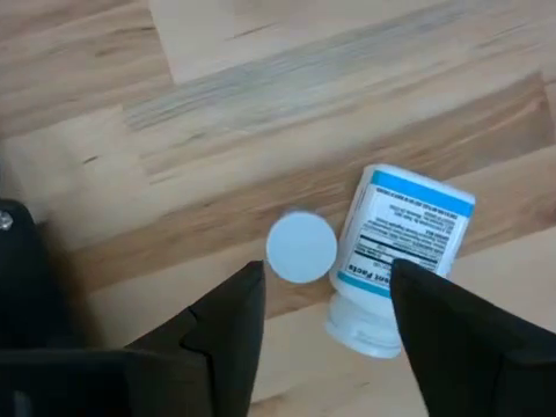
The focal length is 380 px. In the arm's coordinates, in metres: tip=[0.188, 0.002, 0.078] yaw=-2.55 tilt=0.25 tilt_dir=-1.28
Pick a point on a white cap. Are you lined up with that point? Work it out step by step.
White cap: at (301, 241)
Going straight down, the gripper lands at: (314, 255)
Gap right in the image ≈ -0.005 m
Gap up in the image ≈ 0.006 m
Image right, in the arm's axes = (cos(yaw), sin(yaw)) = (cos(-2.55), sin(-2.55)) = (-0.830, -0.558)
Image up, in the arm's axes = (-sin(yaw), cos(yaw)) = (0.558, -0.830)
Move = gap right × image right + gap up × image up = -0.005 × (-0.830, -0.558) + 0.006 × (0.558, -0.830) = (0.007, -0.002) m
Target = tip + move = (0.188, 0.002) + (0.007, -0.002) = (0.195, 0.000) m
Distance to move = √(0.007² + (-0.002)²) = 0.007 m
Lined up (within 0.02 m)? 0.007 < 0.02, so yes
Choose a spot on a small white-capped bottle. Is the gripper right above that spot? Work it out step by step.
Small white-capped bottle: at (409, 213)
Going straight down, the gripper lands at: (314, 255)
Gap right in the image ≈ 0.044 m
Gap up in the image ≈ 0.012 m
Image right, in the arm's axes = (cos(yaw), sin(yaw)) = (cos(-2.55), sin(-2.55)) = (-0.830, -0.558)
Image up, in the arm's axes = (-sin(yaw), cos(yaw)) = (0.558, -0.830)
Move = gap right × image right + gap up × image up = 0.044 × (-0.830, -0.558) + 0.012 × (0.558, -0.830) = (-0.030, -0.035) m
Target = tip + move = (0.188, 0.002) + (-0.030, -0.035) = (0.158, -0.033) m
Distance to move = √((-0.030)² + (-0.035)²) = 0.046 m
Lined up (within 0.02 m)? 0.046 ≥ 0.02, so no
